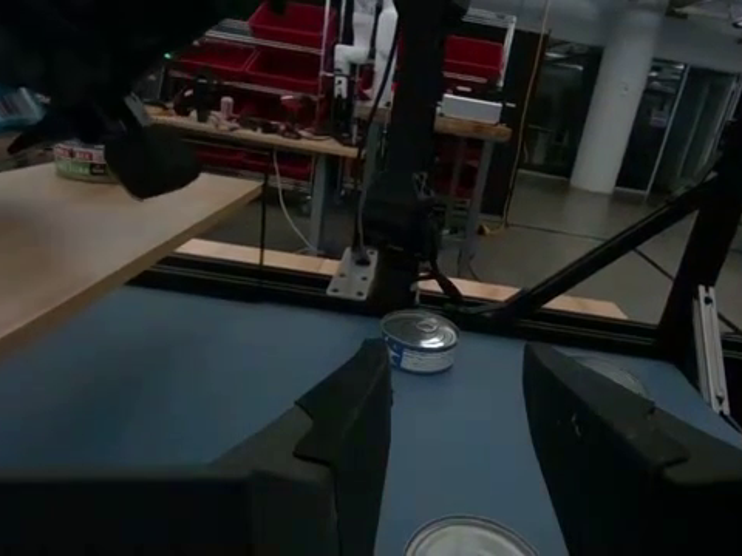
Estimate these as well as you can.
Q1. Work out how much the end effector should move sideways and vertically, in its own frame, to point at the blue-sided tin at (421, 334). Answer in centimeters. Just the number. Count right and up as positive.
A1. (-0.9, -17.7)

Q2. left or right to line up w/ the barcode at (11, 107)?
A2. left

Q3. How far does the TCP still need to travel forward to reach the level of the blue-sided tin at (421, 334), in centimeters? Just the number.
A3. 38.4

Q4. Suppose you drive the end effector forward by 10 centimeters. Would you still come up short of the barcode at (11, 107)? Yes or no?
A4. Yes.

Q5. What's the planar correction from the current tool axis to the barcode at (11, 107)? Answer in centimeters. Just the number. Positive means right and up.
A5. (-26.8, 5.3)

